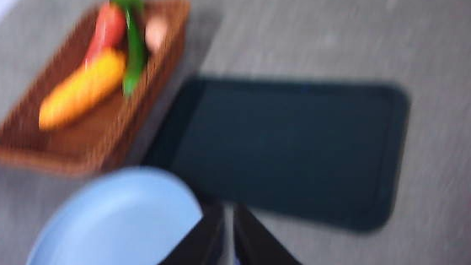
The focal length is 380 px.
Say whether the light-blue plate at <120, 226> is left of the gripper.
Yes.
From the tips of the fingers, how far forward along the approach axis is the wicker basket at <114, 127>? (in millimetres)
Around 283 mm forward.
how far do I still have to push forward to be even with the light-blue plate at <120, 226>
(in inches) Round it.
That'd be 9 in.
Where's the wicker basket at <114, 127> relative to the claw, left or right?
My answer: left.
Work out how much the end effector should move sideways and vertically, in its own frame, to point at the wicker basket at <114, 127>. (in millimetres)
Go 124 mm left and 84 mm down.
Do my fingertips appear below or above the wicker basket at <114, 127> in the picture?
The fingertips appear below the wicker basket at <114, 127> in the picture.
